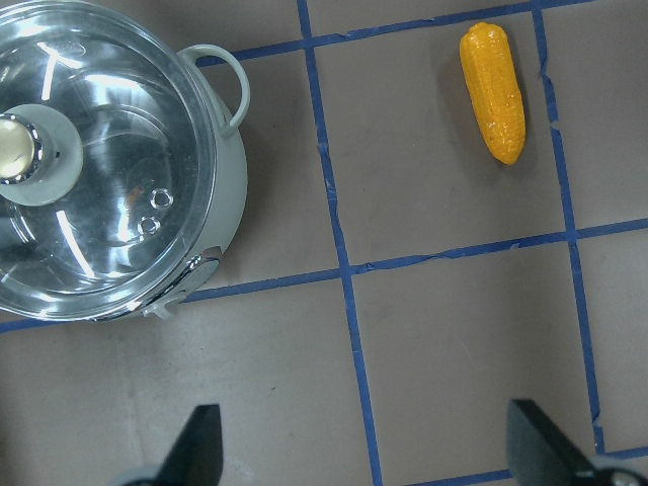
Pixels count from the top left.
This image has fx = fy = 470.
> Which way is the corn seen at column 484, row 51 from the hand, and how far along each of the hand's axes? I need it in m. Answer in JSON. Use signs: + is right and down and forward.
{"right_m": 0.136, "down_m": -0.212, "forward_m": 0.299}
